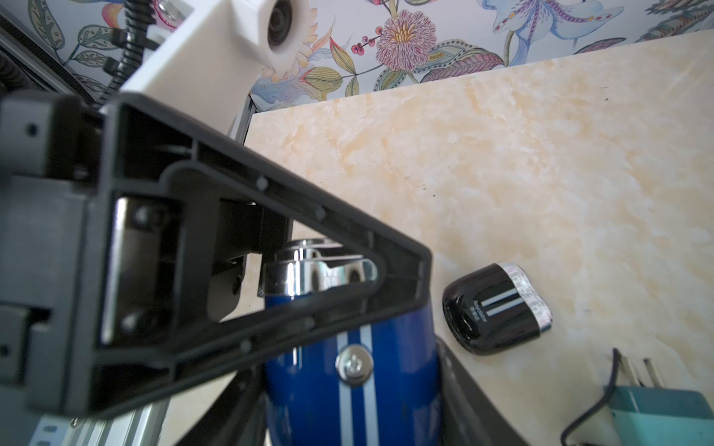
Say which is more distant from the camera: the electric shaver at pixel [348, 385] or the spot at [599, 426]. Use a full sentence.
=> For the electric shaver at pixel [348, 385] versus the spot at [599, 426], the deeper object is the spot at [599, 426].
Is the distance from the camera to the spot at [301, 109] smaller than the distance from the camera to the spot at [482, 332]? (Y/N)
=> N.
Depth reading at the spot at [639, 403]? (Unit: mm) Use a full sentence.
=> The picture puts the spot at [639, 403] at a depth of 152 millimeters.
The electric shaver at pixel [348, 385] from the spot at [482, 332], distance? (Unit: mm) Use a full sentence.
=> distance from the electric shaver at pixel [348, 385] to the spot at [482, 332] is roughly 155 millimeters
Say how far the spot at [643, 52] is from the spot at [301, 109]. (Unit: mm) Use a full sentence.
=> The actual distance between the spot at [643, 52] and the spot at [301, 109] is close to 458 millimeters.
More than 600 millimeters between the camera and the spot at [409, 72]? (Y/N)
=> N.
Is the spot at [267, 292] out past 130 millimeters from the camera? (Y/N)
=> N.
